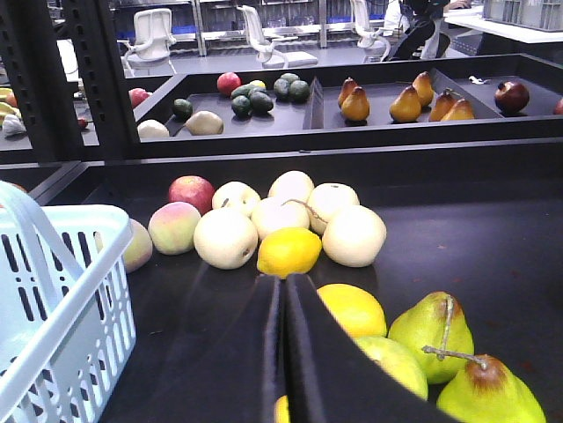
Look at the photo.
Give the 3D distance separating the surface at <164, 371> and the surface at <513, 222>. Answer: 53.3 cm
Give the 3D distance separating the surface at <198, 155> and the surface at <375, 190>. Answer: 36.7 cm
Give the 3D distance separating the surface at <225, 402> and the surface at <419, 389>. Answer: 32.3 cm
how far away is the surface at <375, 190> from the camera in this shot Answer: 79.5 cm
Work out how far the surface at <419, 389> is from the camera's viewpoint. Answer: 34.0 cm
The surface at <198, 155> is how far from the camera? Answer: 90.4 cm
